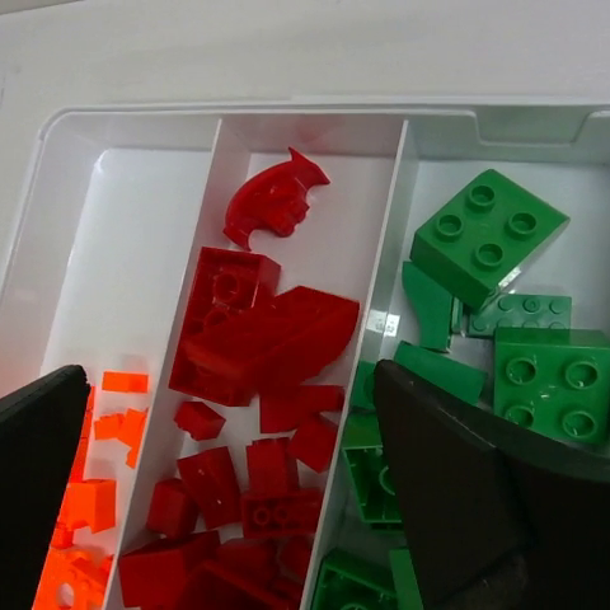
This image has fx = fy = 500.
<question>What's the forward offset of the green brick seen at <474, 247> from the fingertips along the tool axis? Round it.</question>
<answer>4 cm.</answer>
<question>How far must I push the gripper forward so the fingertips line up with the white tray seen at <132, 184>? Round it.</question>
<answer>15 cm.</answer>
<question>What lateral correction lines the TCP up with the green brick seen at <474, 247>? Round it.</question>
<answer>Right by 8 cm.</answer>
<question>Which way, and how far, should the hand shift sideways to be centered on the white tray? Round it.</question>
<answer>Left by 6 cm.</answer>
